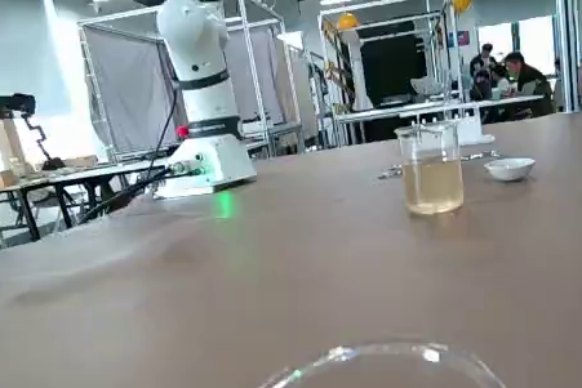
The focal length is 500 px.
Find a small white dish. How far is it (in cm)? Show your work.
Location: (507, 169)
Edge pixels: (487, 169), (531, 169)
Size in the image = 531 - 487 = 44 px
Real size ~ 5.9 cm
Distance = focal length * real size / size in the image = 500 * 5.9 / 44 = 67.0 cm
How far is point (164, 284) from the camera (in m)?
0.47
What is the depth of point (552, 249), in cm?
40.6
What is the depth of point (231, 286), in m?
0.44
